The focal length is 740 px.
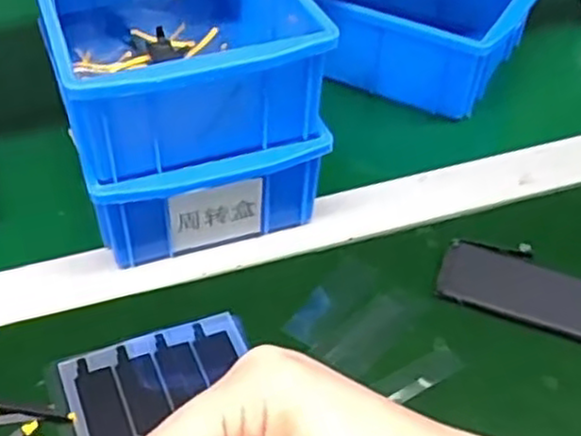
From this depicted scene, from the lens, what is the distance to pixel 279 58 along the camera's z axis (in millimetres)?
366

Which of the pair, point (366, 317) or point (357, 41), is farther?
point (357, 41)

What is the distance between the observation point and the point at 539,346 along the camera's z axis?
39.5 cm

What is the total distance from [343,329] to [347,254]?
56 millimetres

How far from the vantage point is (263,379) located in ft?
0.670

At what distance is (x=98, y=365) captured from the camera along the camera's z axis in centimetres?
36.8

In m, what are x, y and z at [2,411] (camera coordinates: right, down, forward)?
(-0.141, 0.095, 0.345)

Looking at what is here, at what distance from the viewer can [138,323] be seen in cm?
39.2

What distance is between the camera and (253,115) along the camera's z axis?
1.255ft

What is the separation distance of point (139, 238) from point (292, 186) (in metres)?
0.091

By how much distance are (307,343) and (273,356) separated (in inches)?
7.13

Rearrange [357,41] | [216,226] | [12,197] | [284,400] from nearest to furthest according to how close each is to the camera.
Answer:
1. [284,400]
2. [216,226]
3. [12,197]
4. [357,41]

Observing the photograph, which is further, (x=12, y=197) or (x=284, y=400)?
(x=12, y=197)

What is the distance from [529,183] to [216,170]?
0.727 ft

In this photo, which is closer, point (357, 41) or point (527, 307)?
point (527, 307)

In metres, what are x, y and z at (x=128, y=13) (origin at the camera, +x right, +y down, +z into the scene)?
(-0.101, -0.126, 0.466)

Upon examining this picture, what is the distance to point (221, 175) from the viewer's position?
390 mm

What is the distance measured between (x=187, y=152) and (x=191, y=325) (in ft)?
0.301

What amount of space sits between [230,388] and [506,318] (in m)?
0.243

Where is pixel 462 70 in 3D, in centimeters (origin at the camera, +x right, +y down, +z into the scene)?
(11.4, -9.7, 51.0)

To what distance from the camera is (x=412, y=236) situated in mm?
458

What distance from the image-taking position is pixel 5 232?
0.455 m

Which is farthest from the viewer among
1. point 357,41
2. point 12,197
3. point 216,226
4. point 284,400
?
point 357,41
